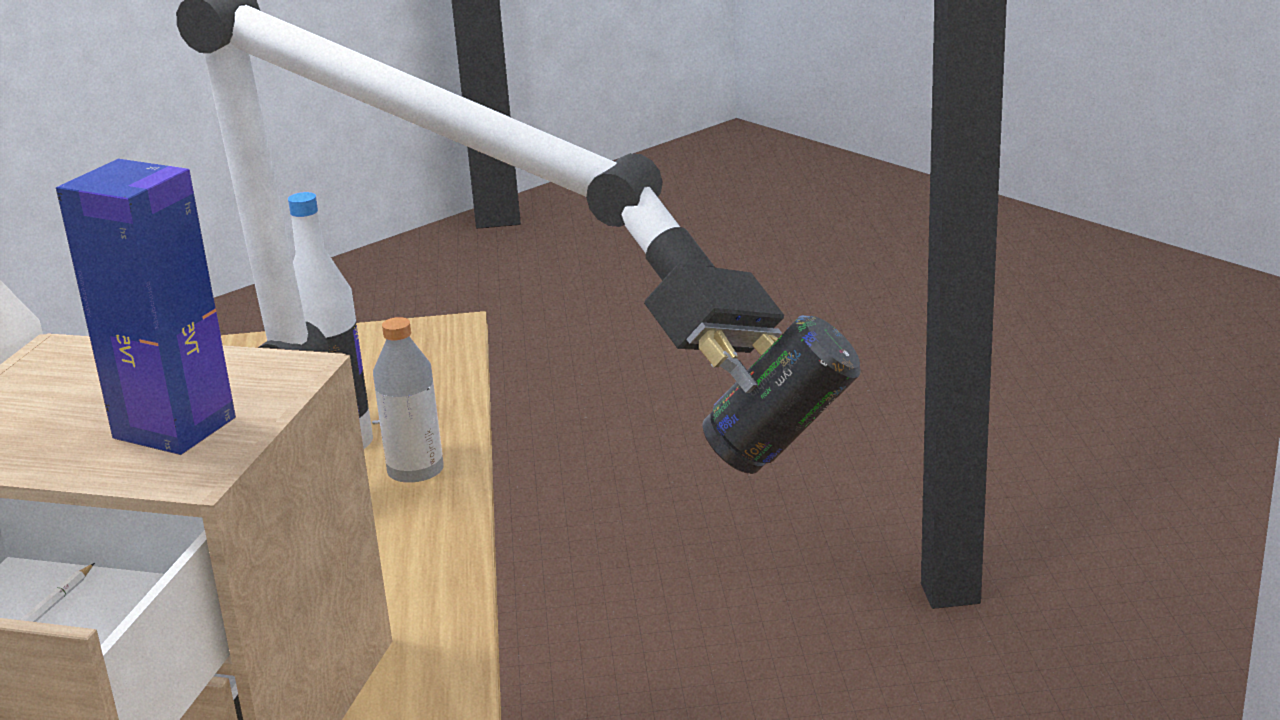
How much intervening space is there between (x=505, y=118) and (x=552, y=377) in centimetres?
243.3

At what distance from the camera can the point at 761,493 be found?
344.4cm

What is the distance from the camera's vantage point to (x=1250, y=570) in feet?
10.17

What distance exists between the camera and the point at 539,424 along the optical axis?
3.77 m

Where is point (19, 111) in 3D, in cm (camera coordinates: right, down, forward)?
(-149.8, -60.0, 400.7)

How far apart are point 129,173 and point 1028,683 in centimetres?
203.2

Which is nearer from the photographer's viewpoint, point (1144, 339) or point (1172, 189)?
point (1144, 339)

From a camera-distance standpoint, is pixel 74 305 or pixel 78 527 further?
pixel 74 305

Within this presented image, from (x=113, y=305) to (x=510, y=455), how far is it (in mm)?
2413

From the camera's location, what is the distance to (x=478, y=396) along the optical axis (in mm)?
2001

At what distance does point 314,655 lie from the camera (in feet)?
4.59

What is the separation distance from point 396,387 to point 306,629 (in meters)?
0.44

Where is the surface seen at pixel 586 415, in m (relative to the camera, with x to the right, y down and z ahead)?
(-0.122, 0.127, 3.792)

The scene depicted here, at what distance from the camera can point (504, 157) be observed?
1558mm

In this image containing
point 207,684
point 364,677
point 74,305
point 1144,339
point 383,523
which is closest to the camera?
point 207,684

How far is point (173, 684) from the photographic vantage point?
121.5cm

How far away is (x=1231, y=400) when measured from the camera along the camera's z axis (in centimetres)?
368.6

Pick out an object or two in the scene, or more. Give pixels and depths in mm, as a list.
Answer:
- box (148, 303): 1230 mm
- pencil (57, 595): 1364 mm
